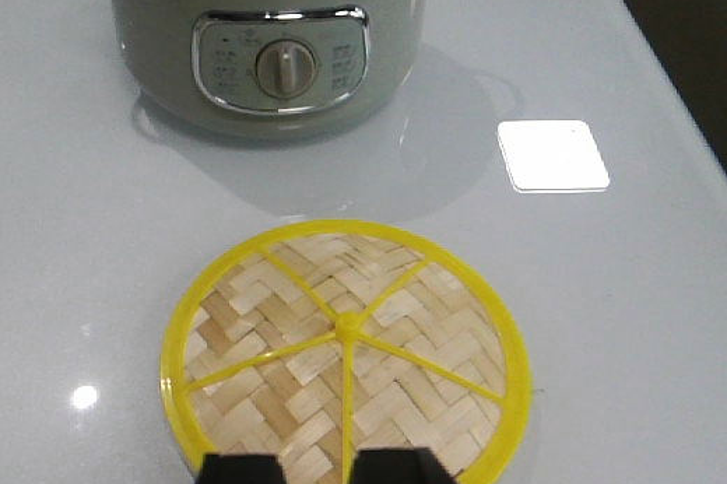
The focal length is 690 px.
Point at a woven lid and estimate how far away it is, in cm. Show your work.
Location: (330, 339)
Edge pixels: (175, 432), (508, 315)
Apparent size = sqrt((508 - 175)^2 + (432 - 315)^2) = 353 px
True size ≈ 21.5 cm
Distance = focal length * true size / apparent size = 690 * 21.5 / 353 = 42.0 cm
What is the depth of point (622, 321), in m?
0.459
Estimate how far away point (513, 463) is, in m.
0.397
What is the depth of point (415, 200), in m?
0.517
